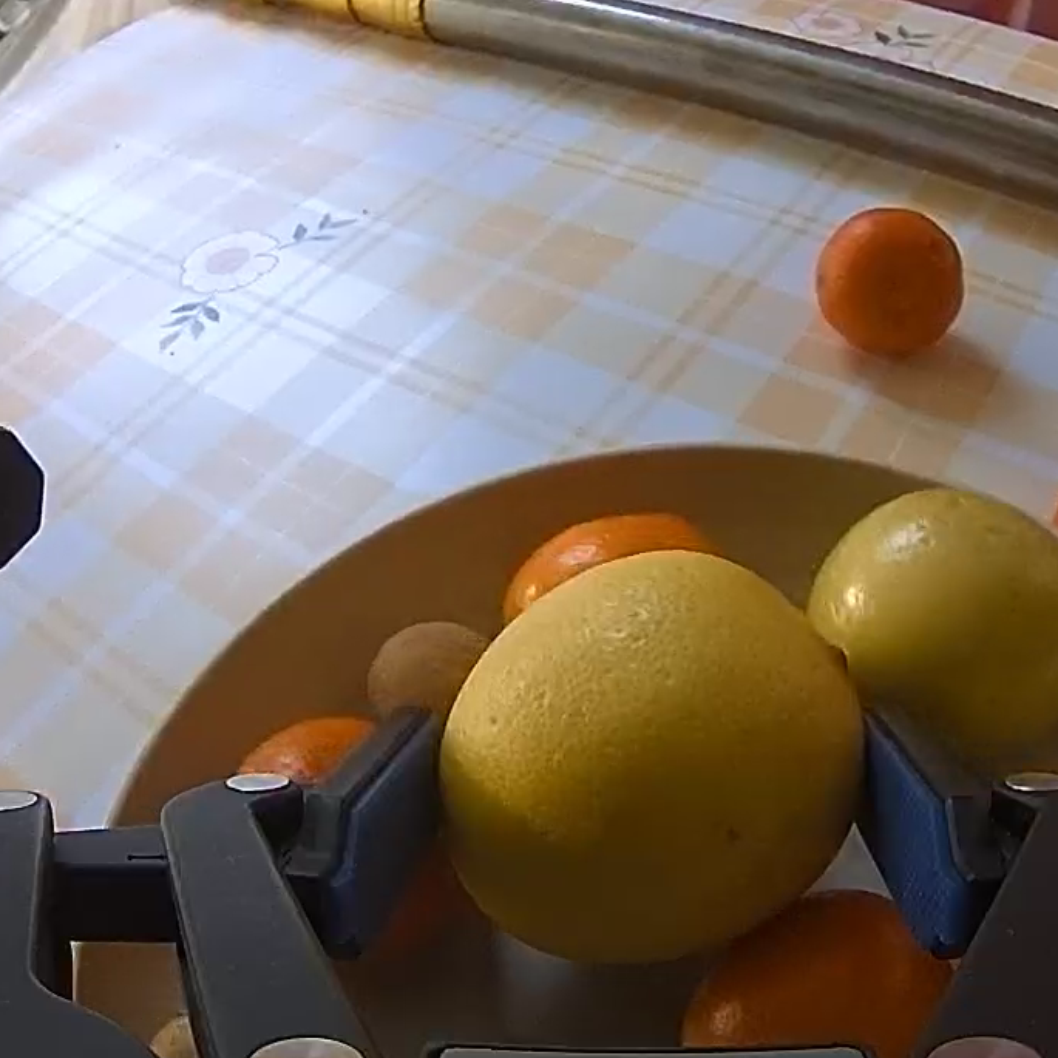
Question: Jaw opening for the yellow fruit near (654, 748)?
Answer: 4.9 centimeters

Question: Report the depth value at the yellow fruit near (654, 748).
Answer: 11.8 centimeters

